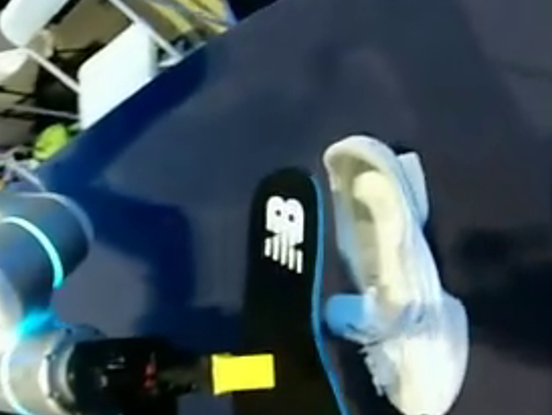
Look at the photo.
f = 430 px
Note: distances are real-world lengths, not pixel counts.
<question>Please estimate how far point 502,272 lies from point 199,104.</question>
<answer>481 mm.</answer>
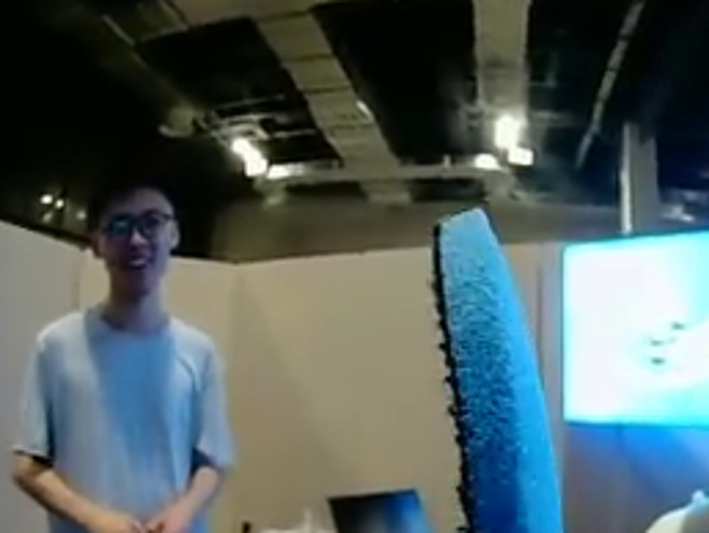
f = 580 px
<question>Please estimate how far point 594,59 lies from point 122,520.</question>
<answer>4907 mm.</answer>
